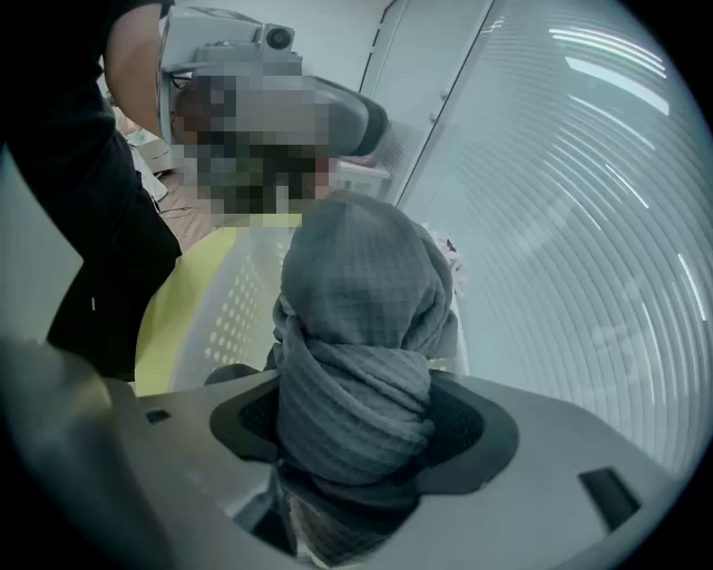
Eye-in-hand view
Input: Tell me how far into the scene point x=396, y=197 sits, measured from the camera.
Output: 0.735m
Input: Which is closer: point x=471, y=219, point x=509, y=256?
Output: point x=509, y=256
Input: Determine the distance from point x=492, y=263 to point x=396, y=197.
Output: 0.548m
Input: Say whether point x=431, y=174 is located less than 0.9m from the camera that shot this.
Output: yes
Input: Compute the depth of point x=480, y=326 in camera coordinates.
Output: 0.377m
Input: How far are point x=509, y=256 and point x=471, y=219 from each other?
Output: 0.155m
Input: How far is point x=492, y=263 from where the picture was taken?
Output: 0.348m
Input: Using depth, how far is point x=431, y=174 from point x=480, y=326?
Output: 0.548m
